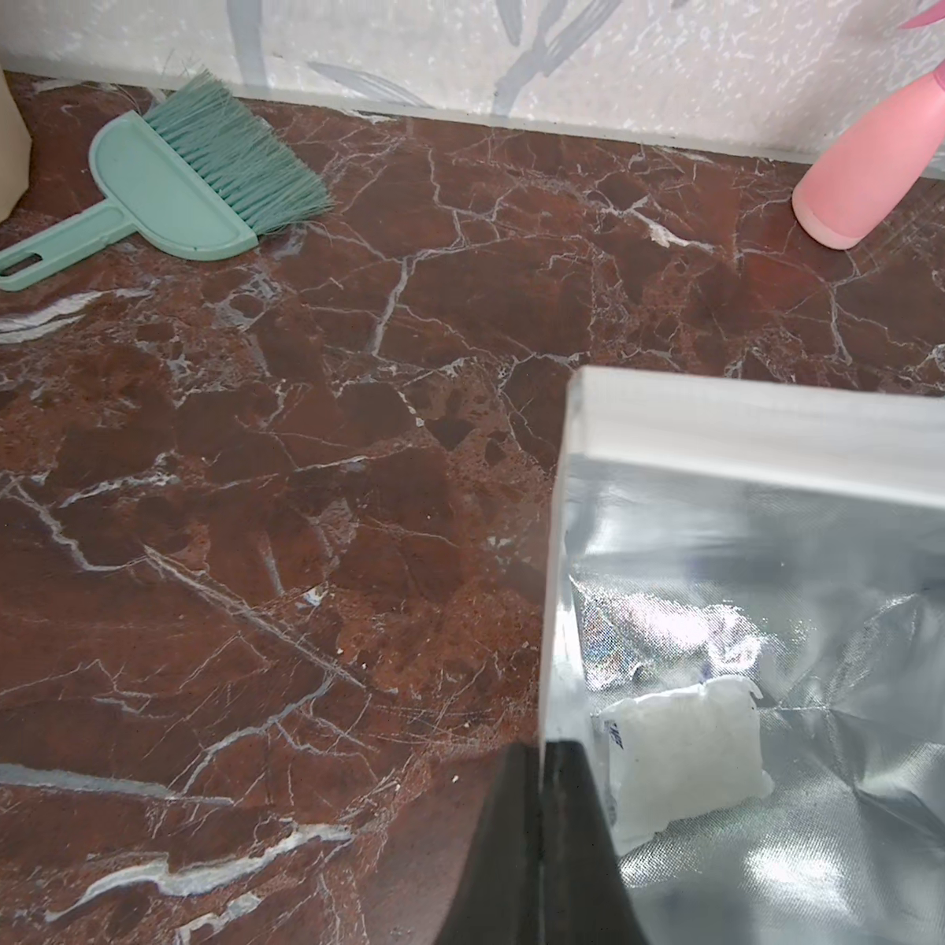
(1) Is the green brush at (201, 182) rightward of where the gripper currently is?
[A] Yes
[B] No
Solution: B
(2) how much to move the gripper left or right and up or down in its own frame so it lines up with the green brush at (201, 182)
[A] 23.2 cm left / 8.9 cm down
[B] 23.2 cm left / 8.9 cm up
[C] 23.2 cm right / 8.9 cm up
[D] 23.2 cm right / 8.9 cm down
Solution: B
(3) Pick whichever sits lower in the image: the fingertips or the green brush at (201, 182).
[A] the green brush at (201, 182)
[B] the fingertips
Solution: B
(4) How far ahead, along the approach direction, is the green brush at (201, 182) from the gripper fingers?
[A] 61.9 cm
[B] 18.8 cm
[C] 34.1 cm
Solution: C
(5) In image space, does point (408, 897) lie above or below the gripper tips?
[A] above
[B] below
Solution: B
